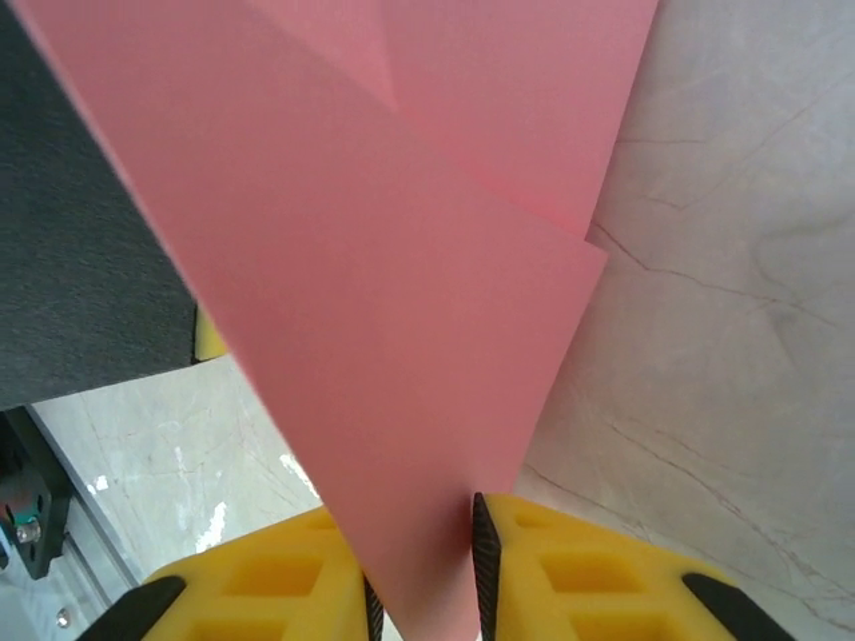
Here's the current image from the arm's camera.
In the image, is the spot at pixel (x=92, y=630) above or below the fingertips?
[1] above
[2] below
[2]
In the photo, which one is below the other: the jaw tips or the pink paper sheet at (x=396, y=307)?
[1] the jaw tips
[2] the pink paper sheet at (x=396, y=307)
[1]
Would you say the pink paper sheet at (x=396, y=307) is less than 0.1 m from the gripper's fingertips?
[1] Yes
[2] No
[1]
